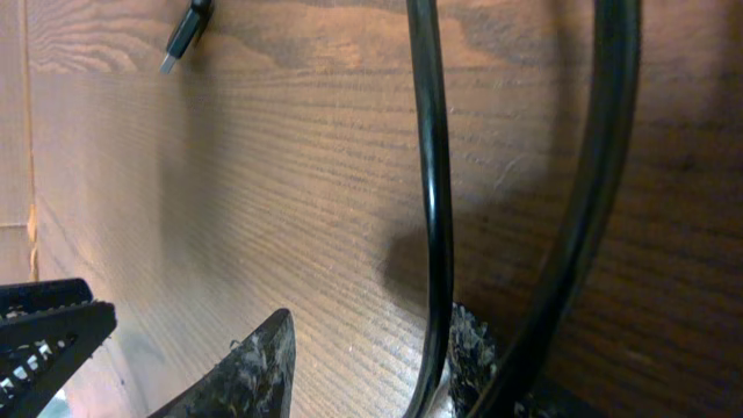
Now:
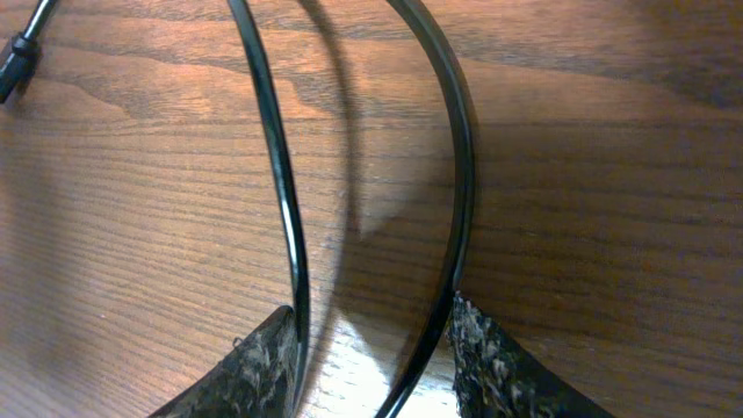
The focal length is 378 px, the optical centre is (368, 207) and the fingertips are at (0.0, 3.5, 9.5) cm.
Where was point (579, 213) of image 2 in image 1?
out of view
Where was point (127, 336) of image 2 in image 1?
[259, 284]
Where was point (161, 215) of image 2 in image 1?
[298, 170]
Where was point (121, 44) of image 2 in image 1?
out of view
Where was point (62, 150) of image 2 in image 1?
[218, 100]
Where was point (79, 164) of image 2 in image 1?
[231, 114]
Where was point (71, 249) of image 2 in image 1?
[220, 194]
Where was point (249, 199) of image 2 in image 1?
[391, 162]
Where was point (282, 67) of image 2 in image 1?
[450, 4]
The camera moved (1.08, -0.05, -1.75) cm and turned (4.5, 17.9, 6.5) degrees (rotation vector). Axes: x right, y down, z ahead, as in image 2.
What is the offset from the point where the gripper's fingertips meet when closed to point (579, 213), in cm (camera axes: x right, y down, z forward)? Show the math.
In image 1: out of view, so can't triangulate
Depth by eye ≈ 8.4 cm
Right of the camera = (x - centre x) · depth / focal length = (579 - 368) · 8.4 / 378 = 4.7 cm
Down from the camera = (y - centre y) · depth / focal length = (213 - 207) · 8.4 / 378 = 0.1 cm
From the fingertips = (right, down, depth) - fingertips = (4.7, 0.1, 8.4) - (0.0, 3.5, 9.5) = (4.7, -3.4, -1.1) cm
Between the fingers? no
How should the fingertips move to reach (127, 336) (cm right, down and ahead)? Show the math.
In image 1: (259, 284)
Lens distortion: small
With the camera's turn undone = (259, 284) rotated by (-4.5, -17.9, -6.5) degrees = (123, 352)
Disparity in y = 352 - 336 = 16 px
Pixels from centre = 352 - 207 = 145 px
Depth = (focal length · move down - pixels from centre · move ahead) / disparity = (378 · (-0.05) - 145 · (-1.75)) / 16 = (-18.9 - (-253.75)) / 16 = 234.85 / 16 = 14.7 cm
Right of the camera ≈ -9.5 cm
Down from the camera ≈ 5.1 cm
From the fingertips = (right, down, depth) - fingertips = (-9.5, 5.1, 14.7) - (0.0, 3.5, 9.5) = (-9.5, 1.6, 5.2) cm
Between the fingers? no
